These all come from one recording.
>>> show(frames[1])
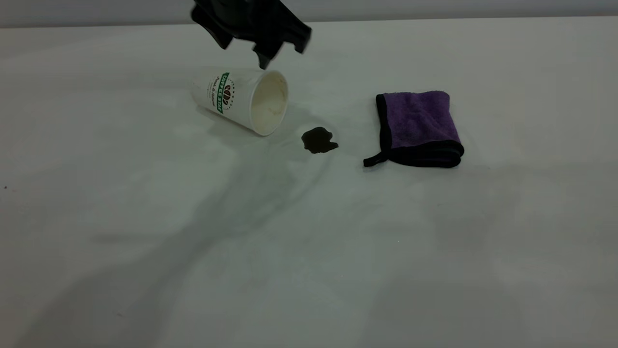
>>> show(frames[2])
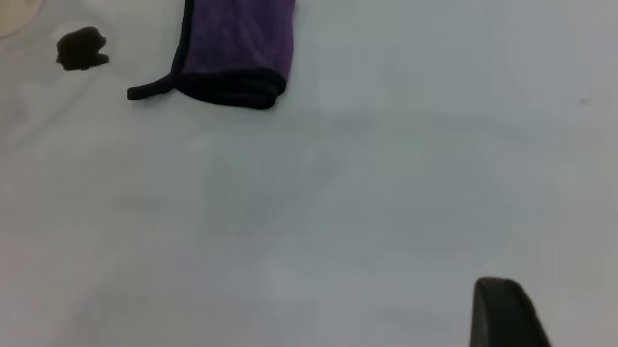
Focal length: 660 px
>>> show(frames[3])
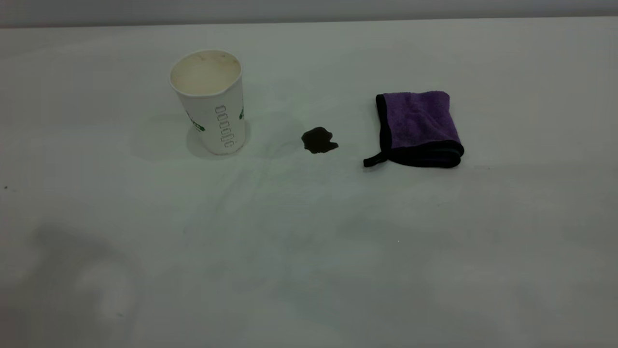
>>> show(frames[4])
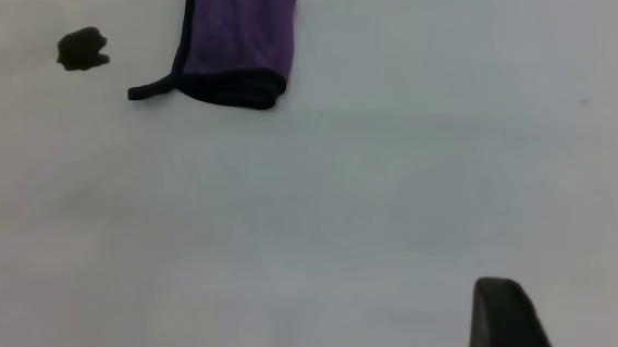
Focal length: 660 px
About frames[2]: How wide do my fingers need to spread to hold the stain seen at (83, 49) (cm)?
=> Roughly 4.3 centimetres.
